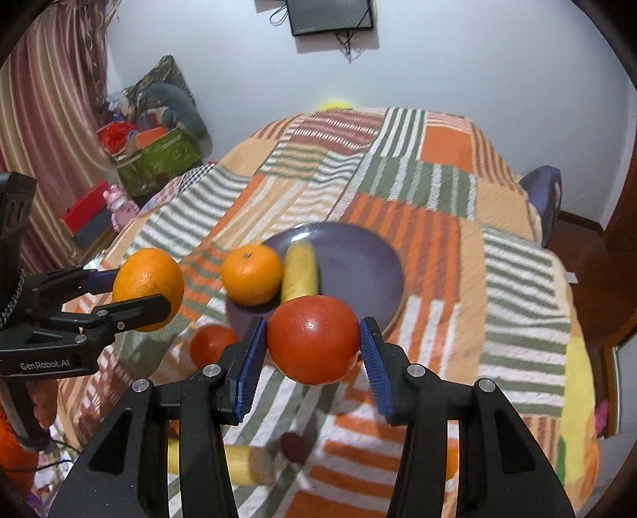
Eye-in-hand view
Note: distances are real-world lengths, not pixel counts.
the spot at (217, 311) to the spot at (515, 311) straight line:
33.7 cm
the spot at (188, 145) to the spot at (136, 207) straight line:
76.1 cm
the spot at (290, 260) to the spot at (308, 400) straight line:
14.0 cm
